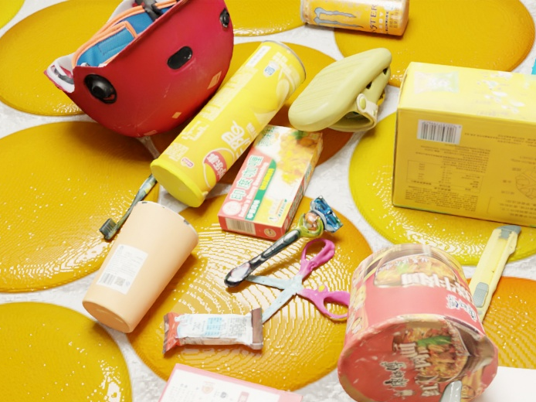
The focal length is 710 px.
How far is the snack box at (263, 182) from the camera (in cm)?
82.6
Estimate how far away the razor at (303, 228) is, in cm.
75.2
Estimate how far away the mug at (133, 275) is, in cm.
73.5
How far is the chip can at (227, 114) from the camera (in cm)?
83.1
